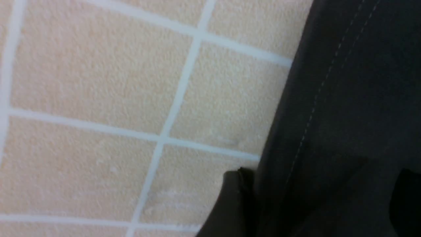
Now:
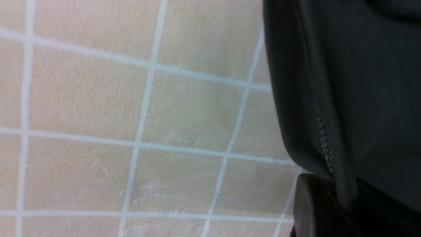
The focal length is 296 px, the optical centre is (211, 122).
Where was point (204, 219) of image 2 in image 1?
hidden
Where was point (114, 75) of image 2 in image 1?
[145, 40]
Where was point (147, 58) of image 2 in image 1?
[194, 23]
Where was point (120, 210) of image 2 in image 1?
[128, 220]
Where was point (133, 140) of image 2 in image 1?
[158, 133]
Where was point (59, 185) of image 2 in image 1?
[50, 184]
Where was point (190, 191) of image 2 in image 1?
hidden
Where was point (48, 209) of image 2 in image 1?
[33, 213]
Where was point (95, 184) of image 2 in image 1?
[100, 187]
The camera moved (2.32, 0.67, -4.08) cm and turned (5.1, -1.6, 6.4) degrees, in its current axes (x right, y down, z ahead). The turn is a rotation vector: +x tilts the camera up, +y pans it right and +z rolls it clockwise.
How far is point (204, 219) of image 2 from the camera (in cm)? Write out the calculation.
In image 1: hidden, so can't triangulate
Depth ≈ 17.4 cm
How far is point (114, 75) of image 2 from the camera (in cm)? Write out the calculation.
In image 1: (145, 40)
Lens distortion: small
Corrected for the turn = (145, 40) rotated by (-5.1, 1.6, -6.4) degrees = (148, 75)
Shift in x = 148 − 114 = 34 px
Pixels from centre = 148 − 211 = -63 px
Depth = (focal length × move right − pixels from centre × move ahead) ÷ shift = (296 × 2.32 − (-63) × (-4.08)) ÷ 34 = (686.72 − 257.04) ÷ 34 = 429.68 ÷ 34 = 12.6 cm
